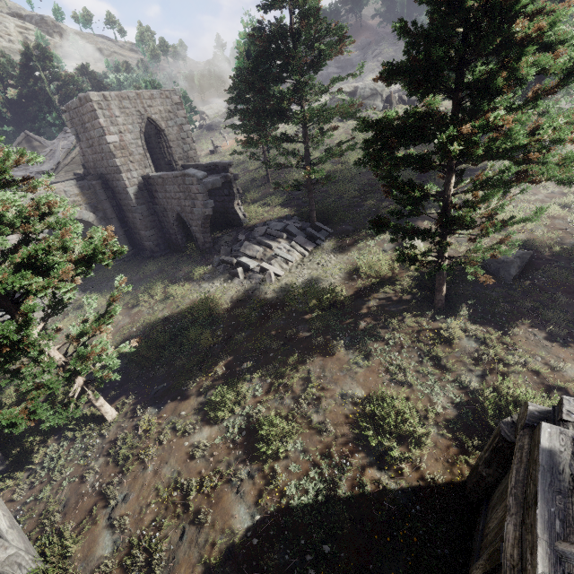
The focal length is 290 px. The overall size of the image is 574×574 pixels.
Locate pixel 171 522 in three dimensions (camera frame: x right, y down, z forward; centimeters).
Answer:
(-282, 576, 702)

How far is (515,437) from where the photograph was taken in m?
4.34

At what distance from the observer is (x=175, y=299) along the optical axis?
49.6ft

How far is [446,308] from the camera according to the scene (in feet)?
33.0

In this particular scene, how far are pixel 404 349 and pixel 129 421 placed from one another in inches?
373

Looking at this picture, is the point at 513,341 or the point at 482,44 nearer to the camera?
the point at 482,44

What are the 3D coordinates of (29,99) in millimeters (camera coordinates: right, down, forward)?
(-35460, -25840, 39469)

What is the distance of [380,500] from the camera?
20.6 ft

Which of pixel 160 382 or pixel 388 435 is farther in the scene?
pixel 160 382

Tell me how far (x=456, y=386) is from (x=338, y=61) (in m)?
80.3

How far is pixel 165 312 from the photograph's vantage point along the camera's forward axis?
1451cm

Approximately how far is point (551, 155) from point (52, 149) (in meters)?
33.9

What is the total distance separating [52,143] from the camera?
26.5m

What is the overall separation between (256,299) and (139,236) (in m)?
12.4

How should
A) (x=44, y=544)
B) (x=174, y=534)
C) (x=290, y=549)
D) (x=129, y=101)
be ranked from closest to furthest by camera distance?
(x=290, y=549) < (x=174, y=534) < (x=44, y=544) < (x=129, y=101)

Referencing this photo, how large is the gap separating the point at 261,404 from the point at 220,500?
2507mm

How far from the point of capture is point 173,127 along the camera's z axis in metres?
19.6

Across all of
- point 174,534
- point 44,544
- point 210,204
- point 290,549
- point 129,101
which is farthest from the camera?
point 129,101

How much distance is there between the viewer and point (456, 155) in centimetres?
581

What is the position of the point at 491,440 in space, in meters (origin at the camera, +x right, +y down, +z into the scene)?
(3.52, 2.64, 4.93)

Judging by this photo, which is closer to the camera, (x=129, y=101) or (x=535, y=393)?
(x=535, y=393)

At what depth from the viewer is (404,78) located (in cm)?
787

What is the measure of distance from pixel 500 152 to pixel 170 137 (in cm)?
1948
